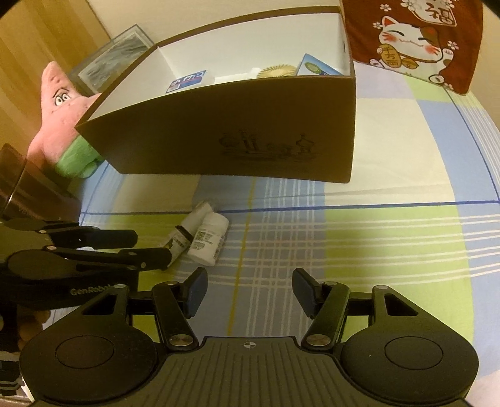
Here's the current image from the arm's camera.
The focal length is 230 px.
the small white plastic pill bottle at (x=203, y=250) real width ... 2.6 centimeters
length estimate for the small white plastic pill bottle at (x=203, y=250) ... 5.0 centimeters
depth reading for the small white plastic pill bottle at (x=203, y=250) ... 20.4 centimeters
